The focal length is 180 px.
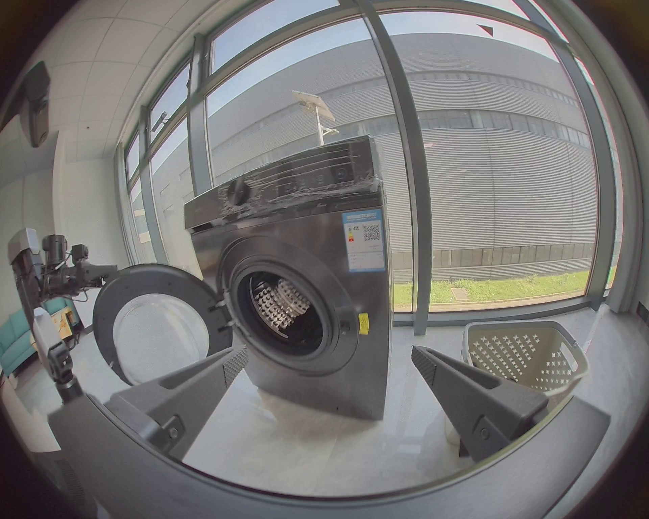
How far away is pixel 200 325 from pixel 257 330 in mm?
185

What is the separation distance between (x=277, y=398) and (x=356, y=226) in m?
0.791

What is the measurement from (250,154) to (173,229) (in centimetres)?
148.0

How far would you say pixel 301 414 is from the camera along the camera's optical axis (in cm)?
55.2

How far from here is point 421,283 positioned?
782 mm

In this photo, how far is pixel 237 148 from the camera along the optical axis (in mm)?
1079

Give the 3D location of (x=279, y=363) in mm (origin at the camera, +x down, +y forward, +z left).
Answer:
(352, 527, 155)

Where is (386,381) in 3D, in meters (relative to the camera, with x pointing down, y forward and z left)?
(0.325, 0.393, -0.161)

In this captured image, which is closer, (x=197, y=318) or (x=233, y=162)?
(x=197, y=318)

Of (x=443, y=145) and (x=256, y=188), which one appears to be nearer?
(x=256, y=188)

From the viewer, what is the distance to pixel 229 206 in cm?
37.6

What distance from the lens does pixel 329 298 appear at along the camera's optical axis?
1.232 ft

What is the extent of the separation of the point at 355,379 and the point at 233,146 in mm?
1560

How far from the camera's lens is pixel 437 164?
66.1 cm

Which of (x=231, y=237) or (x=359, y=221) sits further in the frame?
(x=231, y=237)

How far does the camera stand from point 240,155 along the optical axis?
1.083 metres

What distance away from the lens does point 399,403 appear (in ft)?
1.749
